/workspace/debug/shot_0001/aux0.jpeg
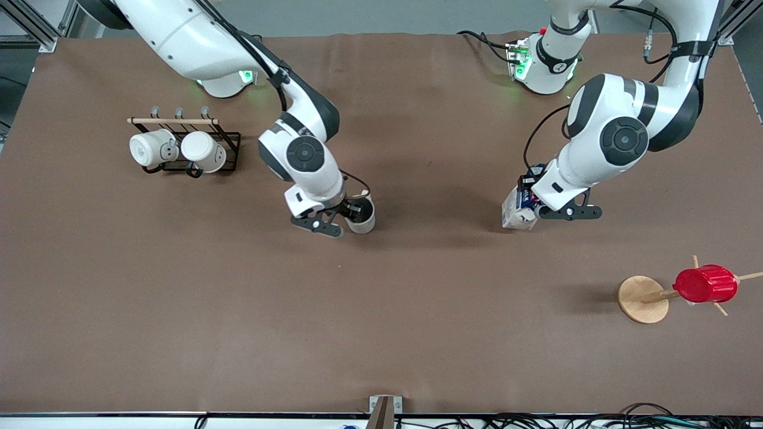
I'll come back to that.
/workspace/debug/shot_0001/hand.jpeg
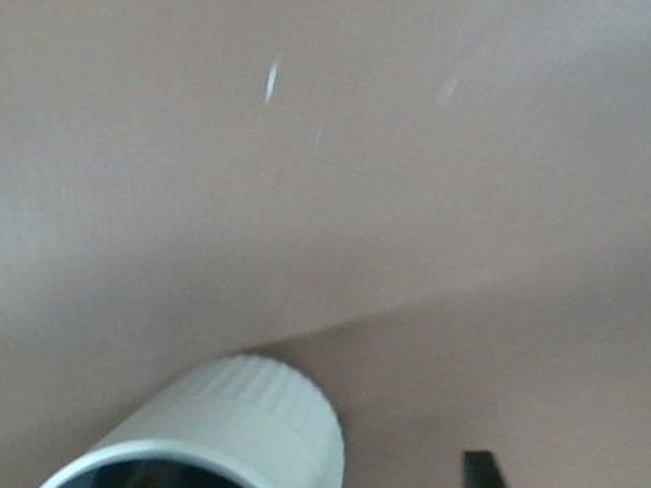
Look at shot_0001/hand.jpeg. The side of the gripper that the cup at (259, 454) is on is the left.
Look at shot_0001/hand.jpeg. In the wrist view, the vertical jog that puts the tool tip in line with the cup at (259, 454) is 6 mm up.
